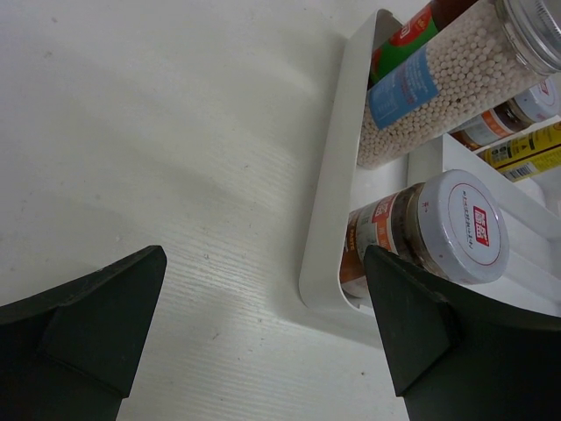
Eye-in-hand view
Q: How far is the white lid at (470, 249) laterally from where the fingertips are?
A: 0.102 meters right
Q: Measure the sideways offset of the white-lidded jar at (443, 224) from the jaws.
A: 0.087 meters right
